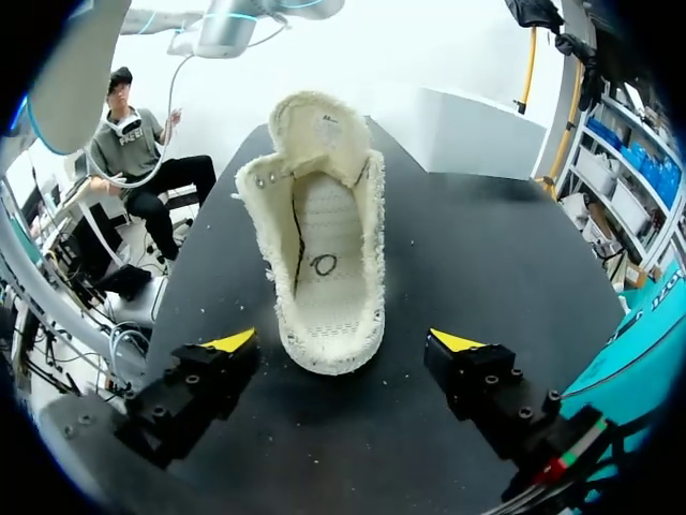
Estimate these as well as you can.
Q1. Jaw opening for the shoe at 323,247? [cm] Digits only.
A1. 8.3

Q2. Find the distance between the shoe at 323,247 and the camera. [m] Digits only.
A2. 0.214

